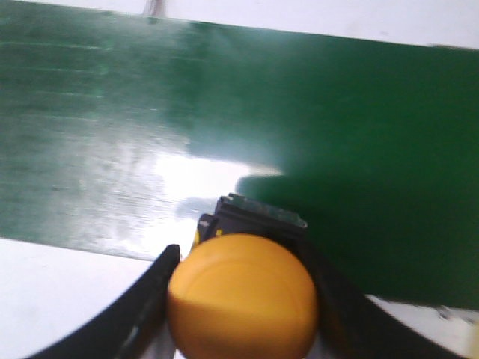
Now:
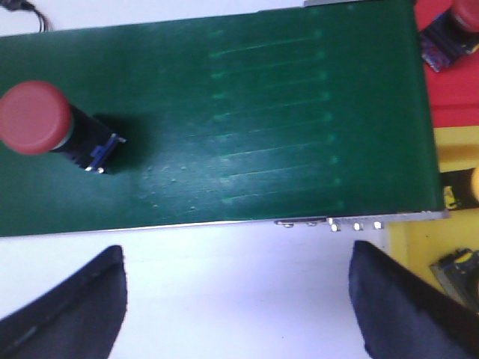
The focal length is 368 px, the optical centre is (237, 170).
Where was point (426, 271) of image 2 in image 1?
out of view
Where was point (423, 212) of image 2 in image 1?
out of view
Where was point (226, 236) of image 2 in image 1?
hidden
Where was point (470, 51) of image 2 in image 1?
out of view
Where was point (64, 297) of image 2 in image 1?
on the gripper
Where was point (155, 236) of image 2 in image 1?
hidden
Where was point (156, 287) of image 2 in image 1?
hidden
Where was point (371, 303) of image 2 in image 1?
on the gripper
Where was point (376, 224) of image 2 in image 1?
out of view
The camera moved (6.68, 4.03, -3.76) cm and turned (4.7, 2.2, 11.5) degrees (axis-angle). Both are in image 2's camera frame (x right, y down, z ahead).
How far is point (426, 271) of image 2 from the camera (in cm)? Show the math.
Match in image 1: out of view, so can't triangulate
Depth by eye ≈ 29.9 cm
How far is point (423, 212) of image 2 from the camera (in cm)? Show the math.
Match in image 1: out of view, so can't triangulate
Depth by eye ≈ 24.0 cm
